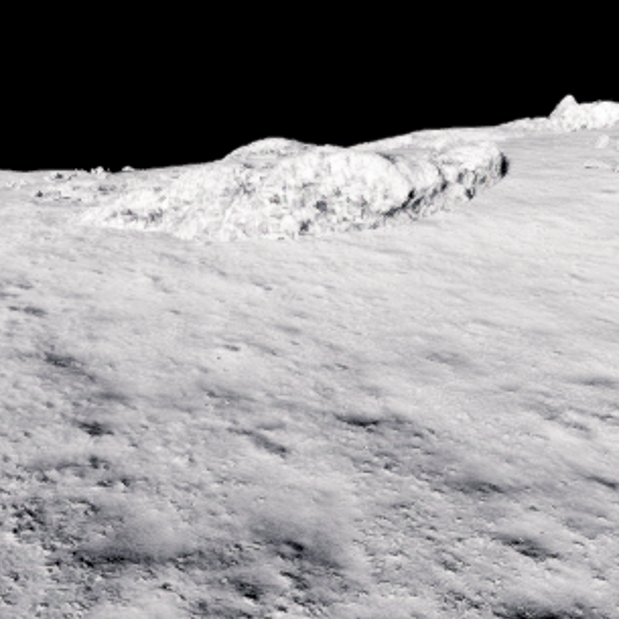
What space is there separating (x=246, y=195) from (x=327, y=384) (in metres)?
11.1

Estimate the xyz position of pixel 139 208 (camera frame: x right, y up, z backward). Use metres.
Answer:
(-5.55, 3.51, -22.59)

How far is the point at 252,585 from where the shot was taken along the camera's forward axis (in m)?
6.39

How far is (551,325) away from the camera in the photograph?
13414 mm

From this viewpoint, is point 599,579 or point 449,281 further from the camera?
point 449,281

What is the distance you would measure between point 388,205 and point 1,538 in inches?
598

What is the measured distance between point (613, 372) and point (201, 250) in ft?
40.8

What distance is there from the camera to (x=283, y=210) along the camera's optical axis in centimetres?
2021

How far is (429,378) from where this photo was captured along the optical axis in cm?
1119

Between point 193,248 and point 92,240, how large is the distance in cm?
372

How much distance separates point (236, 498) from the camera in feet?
25.7

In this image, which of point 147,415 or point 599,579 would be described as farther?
point 147,415

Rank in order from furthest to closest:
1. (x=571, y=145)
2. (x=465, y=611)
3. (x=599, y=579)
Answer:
1. (x=571, y=145)
2. (x=599, y=579)
3. (x=465, y=611)

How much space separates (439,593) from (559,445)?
3.73 m

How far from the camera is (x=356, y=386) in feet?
35.8

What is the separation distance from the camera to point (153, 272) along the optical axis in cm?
1786

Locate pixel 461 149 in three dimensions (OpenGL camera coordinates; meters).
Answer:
(5.78, 6.06, -23.41)

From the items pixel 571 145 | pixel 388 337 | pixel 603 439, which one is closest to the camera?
pixel 603 439

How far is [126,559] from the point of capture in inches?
268

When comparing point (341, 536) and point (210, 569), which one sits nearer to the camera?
point (210, 569)

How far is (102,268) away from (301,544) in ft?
43.0

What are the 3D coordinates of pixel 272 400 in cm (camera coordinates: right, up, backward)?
(-49, -137, -1046)

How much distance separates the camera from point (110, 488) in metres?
8.08
